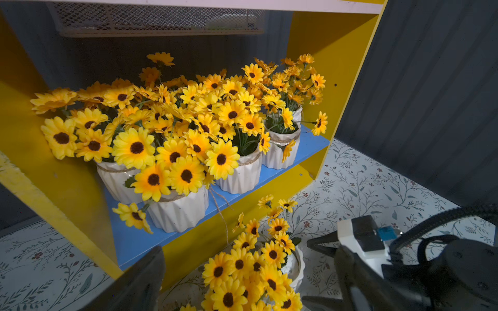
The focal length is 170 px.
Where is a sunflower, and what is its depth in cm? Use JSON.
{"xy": [133, 150], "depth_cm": 16.3}
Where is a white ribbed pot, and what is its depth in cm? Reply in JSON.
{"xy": [177, 213], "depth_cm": 23.4}
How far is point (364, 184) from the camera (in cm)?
55.1
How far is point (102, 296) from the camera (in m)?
0.063
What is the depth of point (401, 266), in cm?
20.5
